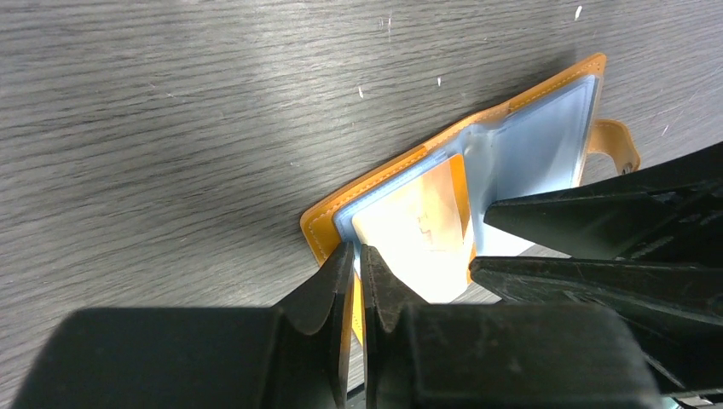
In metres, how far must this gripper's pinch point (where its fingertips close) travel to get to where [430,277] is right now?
0.050

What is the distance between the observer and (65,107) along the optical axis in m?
0.083

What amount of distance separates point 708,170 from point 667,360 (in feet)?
0.226

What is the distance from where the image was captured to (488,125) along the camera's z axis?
0.502 ft

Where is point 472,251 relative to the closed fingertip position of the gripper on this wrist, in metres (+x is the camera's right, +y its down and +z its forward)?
(0.060, 0.005, 0.038)

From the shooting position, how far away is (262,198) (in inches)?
4.81

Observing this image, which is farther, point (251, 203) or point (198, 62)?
point (251, 203)

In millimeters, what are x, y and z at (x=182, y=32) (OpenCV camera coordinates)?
(-43, -42, 88)

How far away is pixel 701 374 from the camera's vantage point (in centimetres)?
12.3

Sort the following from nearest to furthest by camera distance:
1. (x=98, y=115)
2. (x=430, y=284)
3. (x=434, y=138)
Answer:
(x=98, y=115), (x=434, y=138), (x=430, y=284)

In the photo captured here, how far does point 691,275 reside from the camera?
112 millimetres

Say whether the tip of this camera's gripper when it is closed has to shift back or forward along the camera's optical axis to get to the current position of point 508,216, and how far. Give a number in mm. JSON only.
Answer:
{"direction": "forward", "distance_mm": 22}

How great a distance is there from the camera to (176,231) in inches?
4.39

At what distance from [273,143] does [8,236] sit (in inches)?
2.74

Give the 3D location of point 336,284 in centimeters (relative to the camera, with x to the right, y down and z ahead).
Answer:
(-0.7, 2.1, 9.9)

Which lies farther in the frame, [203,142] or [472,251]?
[472,251]

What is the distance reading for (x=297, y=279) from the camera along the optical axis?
5.87 inches

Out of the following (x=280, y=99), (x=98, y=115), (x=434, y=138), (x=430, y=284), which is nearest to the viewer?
(x=98, y=115)

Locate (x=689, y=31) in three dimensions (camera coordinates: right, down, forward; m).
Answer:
(0.203, -0.107, 0.226)

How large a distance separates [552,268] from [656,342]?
0.044 m

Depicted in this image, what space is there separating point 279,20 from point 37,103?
0.194ft

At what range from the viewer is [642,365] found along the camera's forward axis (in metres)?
0.031

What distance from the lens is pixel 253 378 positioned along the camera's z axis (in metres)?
0.034

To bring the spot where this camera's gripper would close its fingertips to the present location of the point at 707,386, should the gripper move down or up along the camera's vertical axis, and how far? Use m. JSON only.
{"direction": "down", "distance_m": 0.041}

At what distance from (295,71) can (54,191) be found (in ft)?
0.227

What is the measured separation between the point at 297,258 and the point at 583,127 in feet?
0.511

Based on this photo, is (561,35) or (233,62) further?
(561,35)
